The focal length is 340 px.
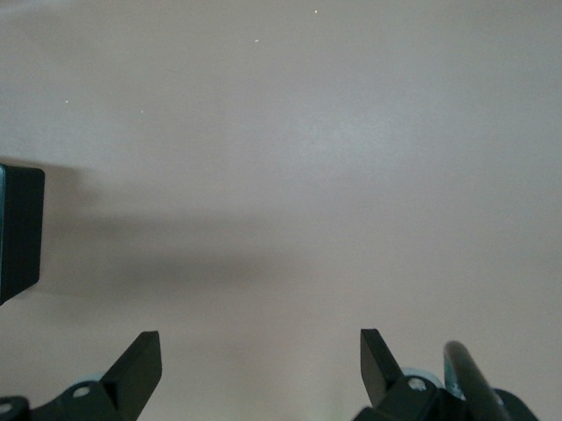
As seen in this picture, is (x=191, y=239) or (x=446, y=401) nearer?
(x=446, y=401)

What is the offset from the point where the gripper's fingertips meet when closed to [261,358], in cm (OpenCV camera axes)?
(-3.3, 23.2, 51.0)

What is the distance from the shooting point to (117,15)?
23.49 inches

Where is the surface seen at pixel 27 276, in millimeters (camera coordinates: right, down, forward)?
(-467, 119, 615)

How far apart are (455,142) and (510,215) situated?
0.173 meters

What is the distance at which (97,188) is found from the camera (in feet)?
2.091

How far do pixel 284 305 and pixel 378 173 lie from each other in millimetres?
308

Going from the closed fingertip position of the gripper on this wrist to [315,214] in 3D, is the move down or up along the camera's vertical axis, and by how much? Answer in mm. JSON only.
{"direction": "up", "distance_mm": 55}

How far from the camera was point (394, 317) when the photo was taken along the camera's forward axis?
0.655 metres

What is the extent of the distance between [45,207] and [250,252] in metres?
0.403

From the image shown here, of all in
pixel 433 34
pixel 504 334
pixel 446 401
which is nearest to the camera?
pixel 446 401

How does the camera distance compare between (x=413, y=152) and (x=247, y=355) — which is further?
(x=247, y=355)

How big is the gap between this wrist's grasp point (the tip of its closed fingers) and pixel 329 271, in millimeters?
496

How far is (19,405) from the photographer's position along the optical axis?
9.7 centimetres

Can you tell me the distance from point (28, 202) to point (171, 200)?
241 millimetres

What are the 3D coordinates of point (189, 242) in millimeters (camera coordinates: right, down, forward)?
(-179, 58, 647)

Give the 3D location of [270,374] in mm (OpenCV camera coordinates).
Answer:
(-27, 325, 678)

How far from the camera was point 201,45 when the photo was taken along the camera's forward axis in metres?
0.600

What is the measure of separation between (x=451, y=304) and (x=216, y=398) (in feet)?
1.654

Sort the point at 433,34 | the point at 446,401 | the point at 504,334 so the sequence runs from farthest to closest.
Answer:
1. the point at 504,334
2. the point at 433,34
3. the point at 446,401

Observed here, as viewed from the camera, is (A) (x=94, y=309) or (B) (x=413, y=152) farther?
(A) (x=94, y=309)

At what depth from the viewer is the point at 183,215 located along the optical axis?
2.101 feet

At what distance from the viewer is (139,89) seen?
24.10 inches

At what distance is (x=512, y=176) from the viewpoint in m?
0.615

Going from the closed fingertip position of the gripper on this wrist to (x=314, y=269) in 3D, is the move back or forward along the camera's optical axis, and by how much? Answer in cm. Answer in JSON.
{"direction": "forward", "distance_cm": 48.3}

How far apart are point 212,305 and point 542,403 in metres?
0.680

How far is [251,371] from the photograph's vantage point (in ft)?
2.224
